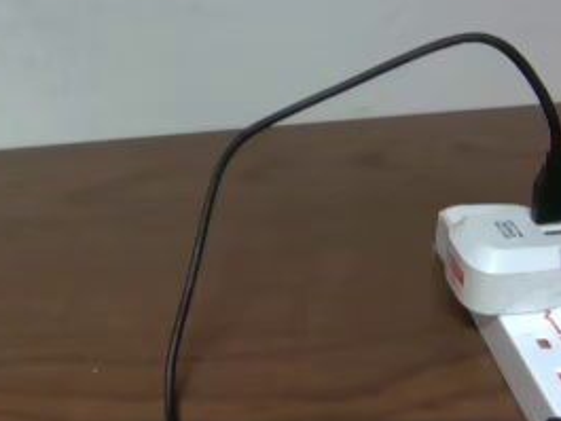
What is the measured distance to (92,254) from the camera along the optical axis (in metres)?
0.444

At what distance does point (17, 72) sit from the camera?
1.891ft

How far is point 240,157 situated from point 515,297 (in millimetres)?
277

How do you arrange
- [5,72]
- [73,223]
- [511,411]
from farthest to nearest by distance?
[5,72], [73,223], [511,411]

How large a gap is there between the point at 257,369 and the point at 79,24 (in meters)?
0.355

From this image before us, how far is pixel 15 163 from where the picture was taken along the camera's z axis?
57.7 cm

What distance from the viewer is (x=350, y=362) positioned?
1.143 feet

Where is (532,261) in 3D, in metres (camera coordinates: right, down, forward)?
(0.112, 0.024, 0.332)

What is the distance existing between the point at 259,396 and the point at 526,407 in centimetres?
11.7

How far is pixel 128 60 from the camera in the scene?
1.903ft

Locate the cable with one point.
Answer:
(176, 419)

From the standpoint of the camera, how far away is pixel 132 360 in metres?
0.354

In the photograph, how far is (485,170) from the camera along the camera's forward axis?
51.7cm

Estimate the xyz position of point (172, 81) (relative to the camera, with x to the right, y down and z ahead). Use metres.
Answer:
(-0.094, -0.111, 0.592)

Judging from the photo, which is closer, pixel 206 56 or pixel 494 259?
pixel 494 259

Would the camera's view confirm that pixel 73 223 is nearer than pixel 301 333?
No

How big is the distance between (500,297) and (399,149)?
0.767 feet

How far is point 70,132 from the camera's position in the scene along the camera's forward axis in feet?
1.989
